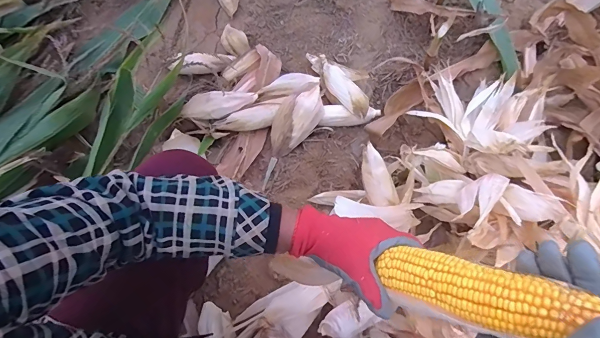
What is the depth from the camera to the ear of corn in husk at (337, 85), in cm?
89.2
